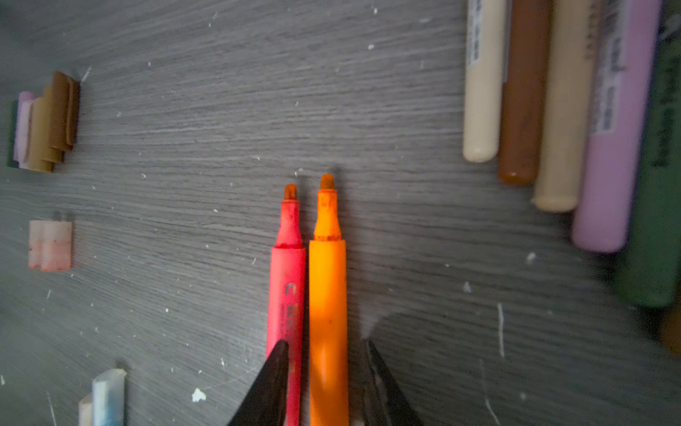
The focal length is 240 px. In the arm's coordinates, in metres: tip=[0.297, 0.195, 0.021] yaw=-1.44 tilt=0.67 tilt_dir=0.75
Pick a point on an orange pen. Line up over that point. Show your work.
Orange pen: pixel (327, 287)
Going straight down, the gripper lands at: (330, 351)
Offset right in the picture ≈ 0.001 m
Offset up in the picture ≈ 0.024 m
Picture right, in the arm's axes = (cos(yaw), sin(yaw)) = (cos(-1.44), sin(-1.44)) = (0.130, -0.991)
Picture up, in the arm's axes = (-sin(yaw), cos(yaw)) = (0.991, 0.130)
Move = offset right × picture right + offset up × picture up = 0.001 × (0.130, -0.991) + 0.024 × (0.991, 0.130) = (0.024, 0.002) m
Goal = tip + move = (0.297, 0.195) + (0.024, 0.002) = (0.321, 0.197) m
Distance to move = √(0.024² + 0.002²) = 0.024 m
Lined up already (within 0.02 m)? 0.024 ≥ 0.02, so no
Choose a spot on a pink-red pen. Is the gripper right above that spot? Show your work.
Pink-red pen: pixel (287, 295)
Going straight down, the gripper lands at: (330, 351)
Offset right in the picture ≈ -0.017 m
Offset up in the picture ≈ 0.019 m
Picture right, in the arm's axes = (cos(yaw), sin(yaw)) = (cos(-1.44), sin(-1.44)) = (0.130, -0.991)
Picture up, in the arm's axes = (-sin(yaw), cos(yaw)) = (0.991, 0.130)
Move = offset right × picture right + offset up × picture up = -0.017 × (0.130, -0.991) + 0.019 × (0.991, 0.130) = (0.017, 0.019) m
Goal = tip + move = (0.297, 0.195) + (0.017, 0.019) = (0.314, 0.214) m
Distance to move = √(0.017² + 0.019²) = 0.025 m
Lined up (within 0.02 m)? 0.025 ≥ 0.02, so no
